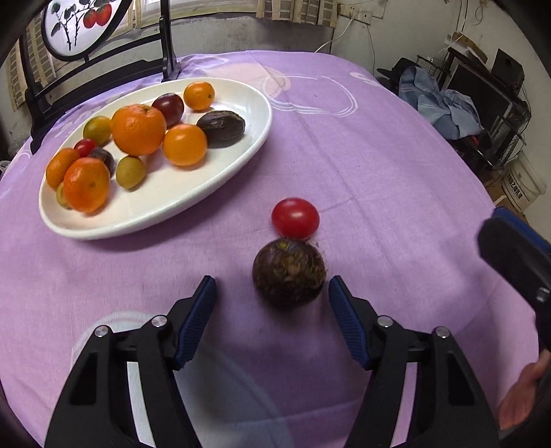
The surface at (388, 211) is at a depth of 0.16m.
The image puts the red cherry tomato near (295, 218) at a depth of 0.13m.
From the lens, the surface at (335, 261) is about 0.13m away.
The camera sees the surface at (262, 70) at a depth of 0.28m.
